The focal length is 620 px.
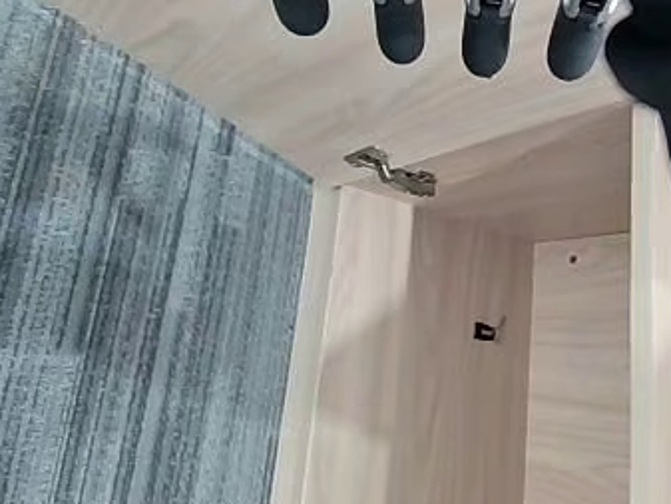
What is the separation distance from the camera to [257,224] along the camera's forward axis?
72.2cm

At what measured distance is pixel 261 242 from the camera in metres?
0.724

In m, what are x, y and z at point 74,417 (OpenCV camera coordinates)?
(-0.225, 0.145, 0.620)

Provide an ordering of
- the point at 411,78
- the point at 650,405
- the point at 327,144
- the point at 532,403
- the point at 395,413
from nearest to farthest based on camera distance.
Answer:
1. the point at 650,405
2. the point at 411,78
3. the point at 327,144
4. the point at 395,413
5. the point at 532,403

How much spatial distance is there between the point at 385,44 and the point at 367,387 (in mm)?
550

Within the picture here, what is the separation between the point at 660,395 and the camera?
0.372 m

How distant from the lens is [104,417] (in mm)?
632

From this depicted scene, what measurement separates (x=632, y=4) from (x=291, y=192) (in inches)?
27.31

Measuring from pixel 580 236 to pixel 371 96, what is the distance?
0.410 m

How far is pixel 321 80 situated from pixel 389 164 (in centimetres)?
12.5

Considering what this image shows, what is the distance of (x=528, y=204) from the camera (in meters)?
0.680

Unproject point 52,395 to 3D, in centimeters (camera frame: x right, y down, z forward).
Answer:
(-24.1, 12.3, 61.2)

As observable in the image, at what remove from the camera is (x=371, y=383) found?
2.313 feet

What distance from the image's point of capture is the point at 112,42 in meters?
0.621

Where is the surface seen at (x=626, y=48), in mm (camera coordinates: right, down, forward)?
(30, -21, 61)

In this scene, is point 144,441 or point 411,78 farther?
point 144,441

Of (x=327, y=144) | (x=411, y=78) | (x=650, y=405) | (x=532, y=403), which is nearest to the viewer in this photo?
(x=650, y=405)

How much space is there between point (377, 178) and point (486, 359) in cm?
29.8

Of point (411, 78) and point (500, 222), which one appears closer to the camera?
point (411, 78)

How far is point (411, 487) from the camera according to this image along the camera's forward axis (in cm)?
72.3

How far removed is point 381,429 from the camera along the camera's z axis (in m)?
0.707

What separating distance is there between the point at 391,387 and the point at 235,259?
222mm
